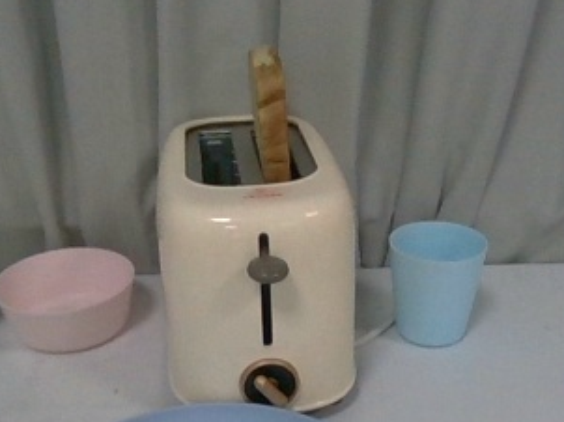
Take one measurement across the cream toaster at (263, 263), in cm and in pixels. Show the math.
Real span ≈ 12.4 cm
Endpoints: (161, 263), (353, 263)
Span in the image = 353 - 161 = 192 px
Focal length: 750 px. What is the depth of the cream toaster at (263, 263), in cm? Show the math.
Depth = focal length × real span / span in the image = 750 × 12.4 / 192 = 48.4 cm
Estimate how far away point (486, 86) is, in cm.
61.3
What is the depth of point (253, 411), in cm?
49.6
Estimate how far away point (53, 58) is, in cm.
61.2
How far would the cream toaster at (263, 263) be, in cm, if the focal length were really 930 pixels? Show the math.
Depth = focal length × real span / span in the image = 930 × 12.4 / 192 = 60.1 cm
